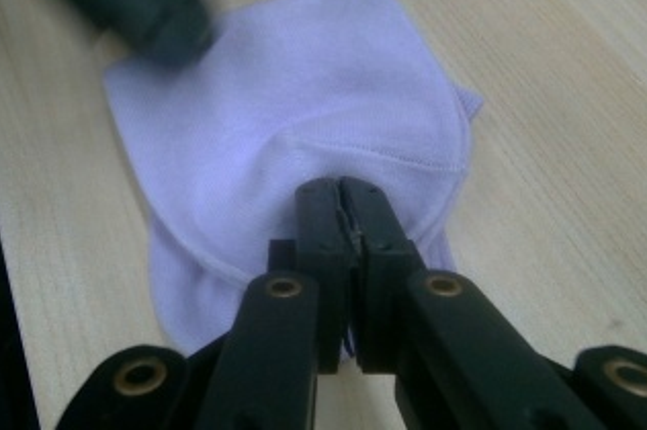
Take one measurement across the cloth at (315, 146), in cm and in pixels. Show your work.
Real span ~ 9.9 cm
Edge pixels: (147, 201), (476, 94)
Span in pixels = sqrt((476 - 147)**2 + (201 - 94)**2) = 346 px
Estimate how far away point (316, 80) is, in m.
0.10
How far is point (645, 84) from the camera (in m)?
0.13
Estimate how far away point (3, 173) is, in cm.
13.5
